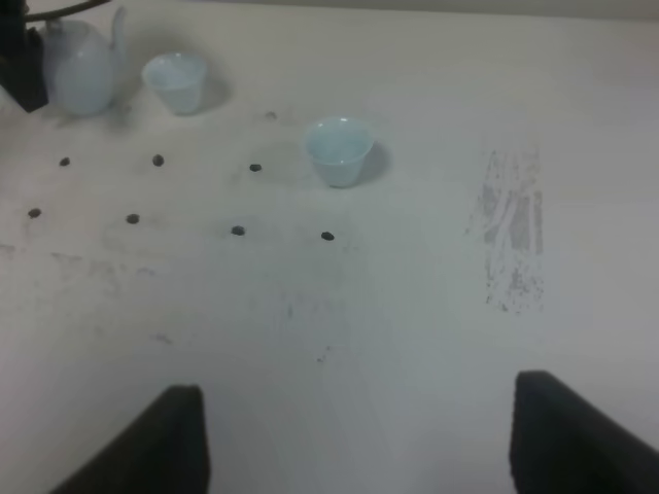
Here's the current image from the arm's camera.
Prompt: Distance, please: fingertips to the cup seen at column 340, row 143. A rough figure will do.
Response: about 0.42 m

